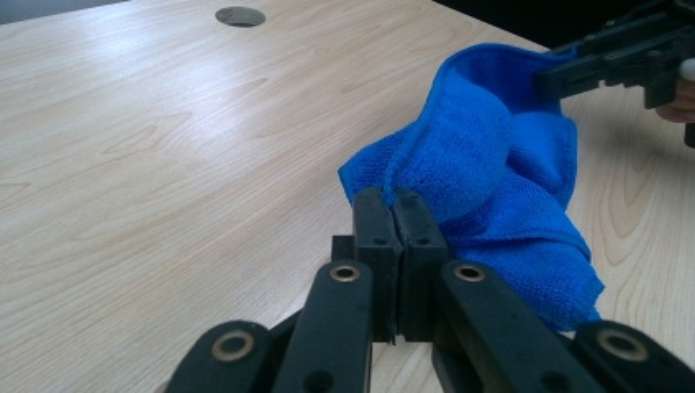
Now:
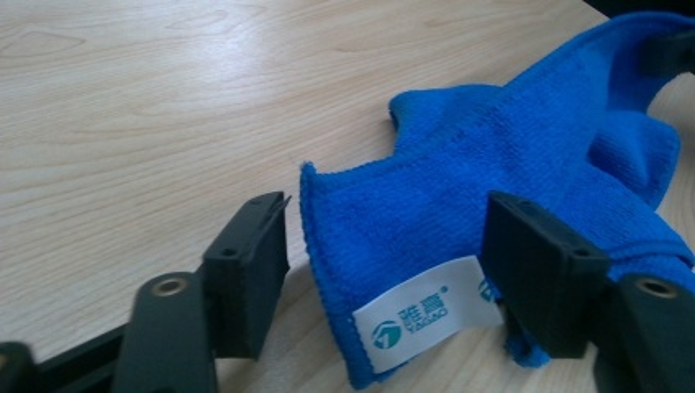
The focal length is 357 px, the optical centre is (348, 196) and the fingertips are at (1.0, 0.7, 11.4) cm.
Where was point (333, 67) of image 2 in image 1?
[252, 155]
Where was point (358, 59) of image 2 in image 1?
[276, 141]
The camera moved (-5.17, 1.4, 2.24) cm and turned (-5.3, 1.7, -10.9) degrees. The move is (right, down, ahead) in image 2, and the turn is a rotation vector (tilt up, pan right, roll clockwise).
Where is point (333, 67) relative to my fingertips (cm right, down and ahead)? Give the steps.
Match in image 1: (252, 155)
Lens distortion: small
Without the rotation = (252, 155) rotated by (5.3, -1.7, 10.9) degrees = (252, 102)
Shift in x = 252 - 333 = -81 px
Pixels from centre = 252 - 348 = -96 px
Depth = (focal length × move right - pixels from centre × move ahead) / shift = (357 × (-5.17) - (-96) × 2.24) / (-81) = (-1845.69 - (-215.04)) / (-81) = -1630.65 / (-81) = 20.1 cm
Right of the camera = (x - centre x) × depth / focal length = (333 - 348) × 20.1 / 357 = -0.8 cm
Down from the camera = (y - centre y) × depth / focal length = (67 - 196) × 20.1 / 357 = -7.3 cm
Offset = (right, down, depth) - fingertips = (-0.8, -7.3, 20.1) - (1.0, 0.7, 11.4) = (-1.8, -8.0, 8.7) cm
Would closing now pinch that exact spot? no
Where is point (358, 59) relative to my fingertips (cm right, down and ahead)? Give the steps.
Match in image 1: (276, 141)
Lens distortion: small
Without the rotation = (276, 141) rotated by (5.3, -1.7, 10.9) degrees = (279, 92)
Shift in x = 279 - 358 = -79 px
Pixels from centre = 279 - 348 = -69 px
Depth = (focal length × move right - pixels from centre × move ahead) / shift = (357 × (-5.17) - (-69) × 2.24) / (-79) = (-1845.69 - (-154.56)) / (-79) = -1691.13 / (-79) = 21.4 cm
Right of the camera = (x - centre x) × depth / focal length = (358 - 348) × 21.4 / 357 = 0.6 cm
Down from the camera = (y - centre y) × depth / focal length = (59 - 196) × 21.4 / 357 = -8.2 cm
Offset = (right, down, depth) - fingertips = (0.6, -8.2, 21.4) - (1.0, 0.7, 11.4) = (-0.4, -8.9, 10.0) cm
Would closing now pinch that exact spot? no
